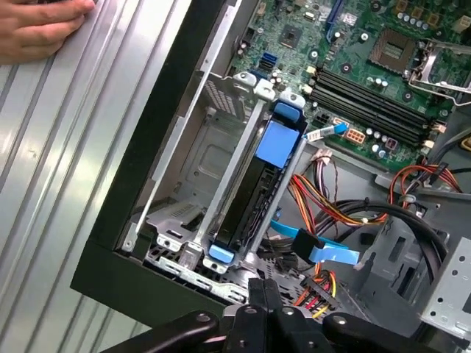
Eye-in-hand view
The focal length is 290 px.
Question: From this photo, how wide is the small square chip at pixel [290, 37]? (Unit: m) Tell me briefly.
Answer: I'd say 0.021 m.

Question: Checking: how far is the small square chip at pixel [290, 37] from my camera right now? (Unit: m) Tell me briefly.
Answer: It's 0.322 m away.

Question: Range to the motherboard at pixel [349, 54]? (Unit: m) Tell me briefly.
Answer: Around 0.321 m.

